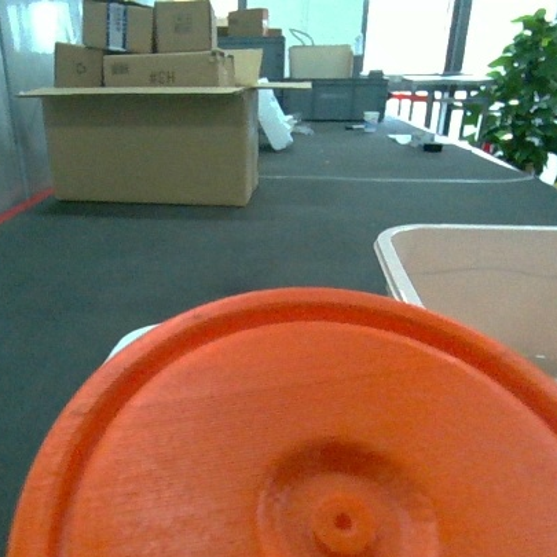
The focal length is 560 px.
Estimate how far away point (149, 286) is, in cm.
83.1
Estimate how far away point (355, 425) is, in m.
0.082
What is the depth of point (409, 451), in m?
0.080
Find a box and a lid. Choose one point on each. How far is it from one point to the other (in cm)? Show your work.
Box: at (184, 24), depth ≈ 115.0 cm
Lid: at (304, 473), depth ≈ 8.0 cm
Offset across the image ≈ 69.2 cm
Depth offset = 115.0 − 8.0 = 107.0 cm
Distance = √(offset across the image² + depth offset²) = √(69.2² + 107.0²) = 127.4 cm
